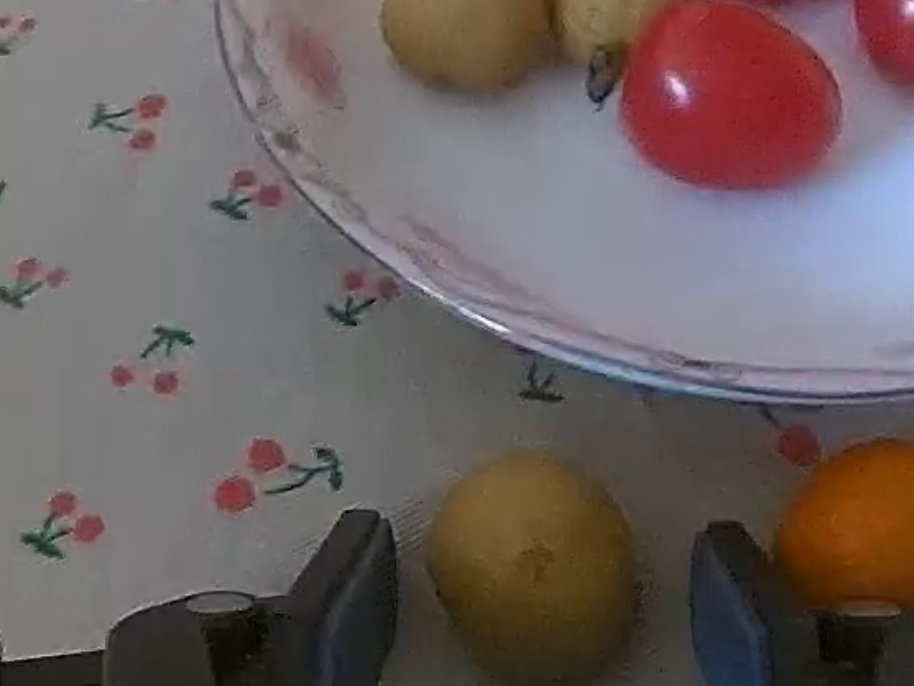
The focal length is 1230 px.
**Question:** Which of the two gets the larger horizontal pixel coordinate, the loose mandarin at pixel (904, 535) or the loose longan at pixel (535, 563)?
**Answer:** the loose mandarin

**Question:** Which way in the image would the loose longan at pixel (535, 563) need to slide to cover the loose mandarin at pixel (904, 535), left or right?
**Answer:** right

